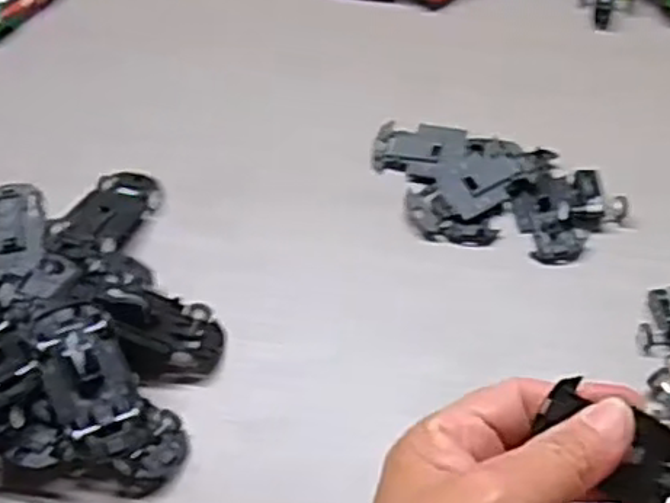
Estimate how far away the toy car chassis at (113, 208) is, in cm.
41.5
